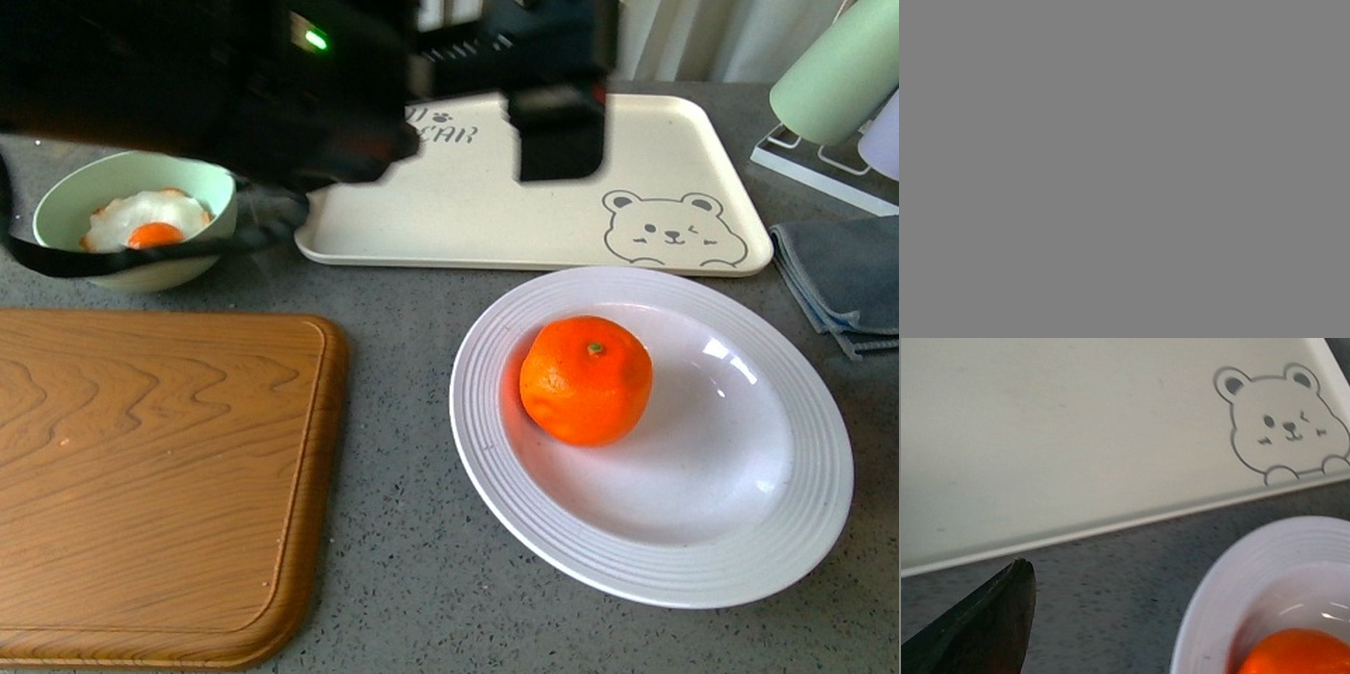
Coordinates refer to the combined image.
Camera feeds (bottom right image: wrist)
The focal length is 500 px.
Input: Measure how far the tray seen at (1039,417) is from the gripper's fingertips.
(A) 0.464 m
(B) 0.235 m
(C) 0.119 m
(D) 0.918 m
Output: (B) 0.235 m
